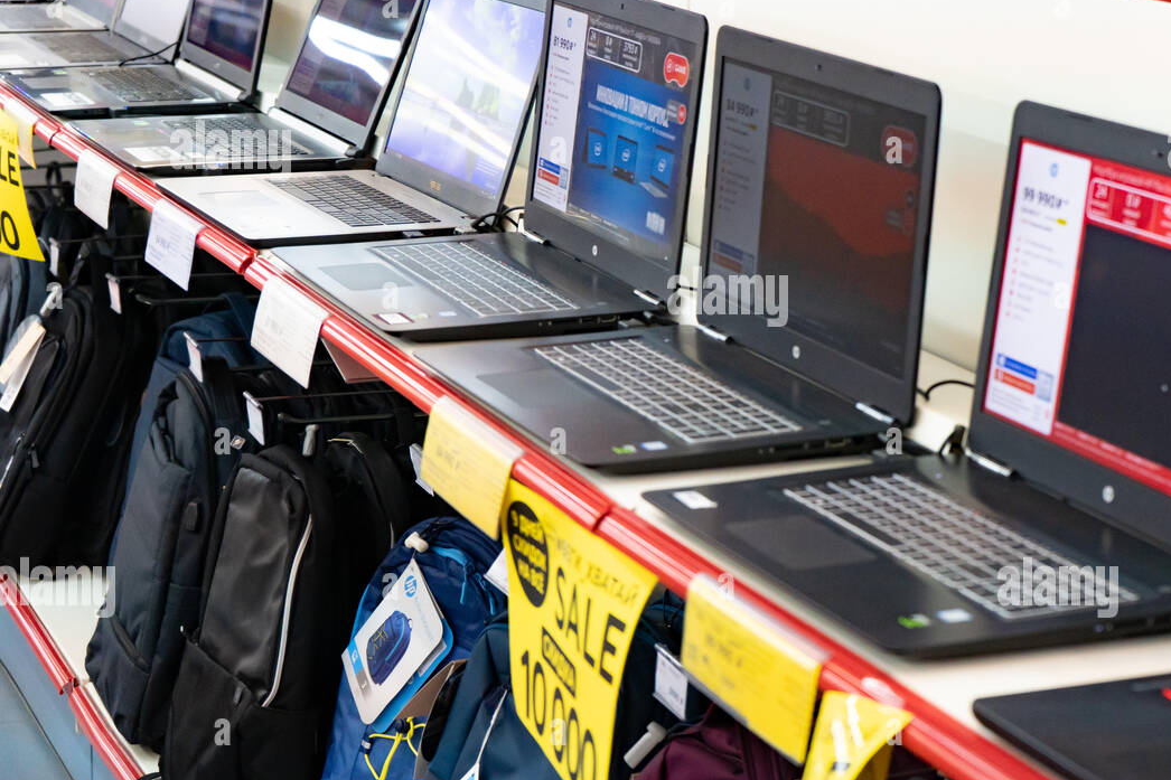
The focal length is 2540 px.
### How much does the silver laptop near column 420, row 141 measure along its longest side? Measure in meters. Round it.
0.4 metres

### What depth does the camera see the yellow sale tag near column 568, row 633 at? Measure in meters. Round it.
1.8 metres

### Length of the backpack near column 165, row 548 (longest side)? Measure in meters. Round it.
0.4 metres

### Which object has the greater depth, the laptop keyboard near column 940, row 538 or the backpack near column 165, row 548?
the backpack

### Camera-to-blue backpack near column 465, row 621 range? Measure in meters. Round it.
2.3 metres

